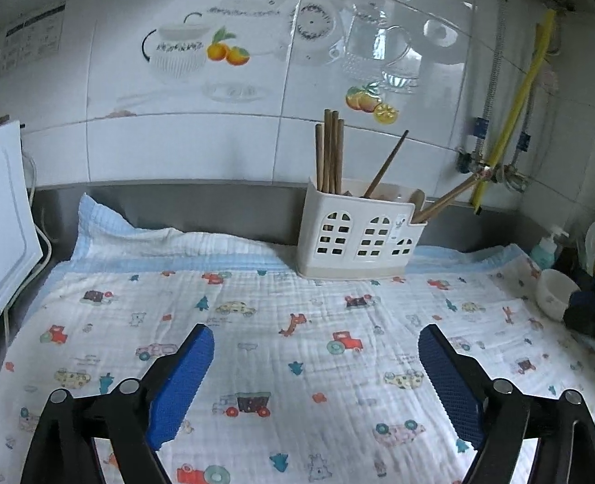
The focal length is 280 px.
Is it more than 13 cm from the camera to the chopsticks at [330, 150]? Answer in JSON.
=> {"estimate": true}
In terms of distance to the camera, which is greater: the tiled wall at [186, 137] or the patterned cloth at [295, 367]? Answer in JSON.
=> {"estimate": "tiled wall"}
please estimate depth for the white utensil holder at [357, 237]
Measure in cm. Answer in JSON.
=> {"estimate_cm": 39.6}
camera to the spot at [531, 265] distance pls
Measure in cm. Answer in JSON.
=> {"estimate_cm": 45.9}
